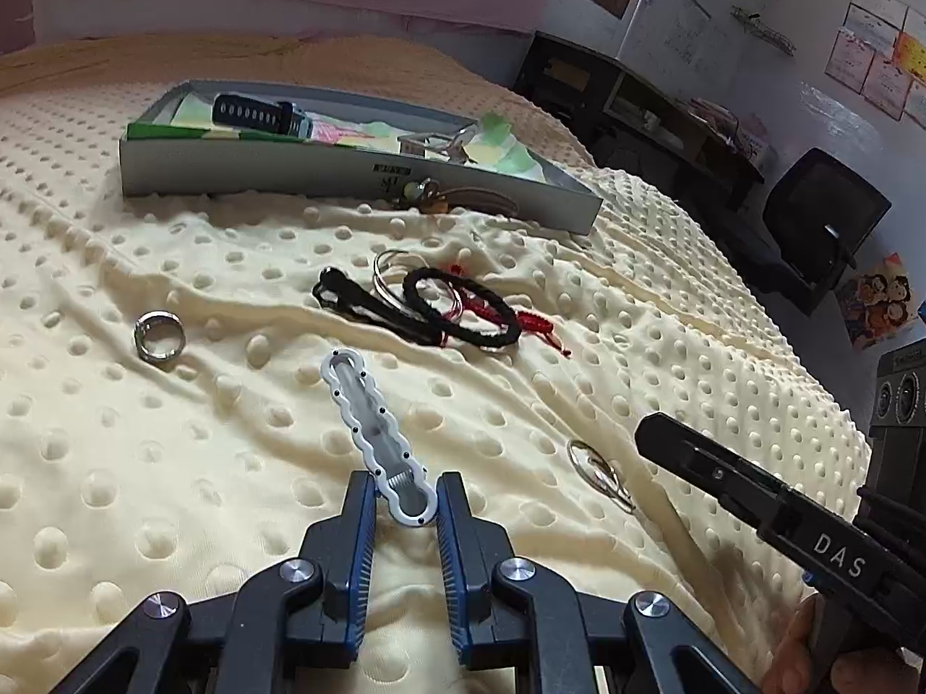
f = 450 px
For my lab report, what is the width of the white wavy clip? Report lengths in millimetres. Roughly is fine.
Answer: approximately 13 mm
Between the grey tray and the dark desk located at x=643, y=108, what's closest to the camera?
Answer: the grey tray
Guess how far the white wavy clip is from the lens. Report lengths in millimetres. Roughly is fine.
Answer: approximately 126 mm
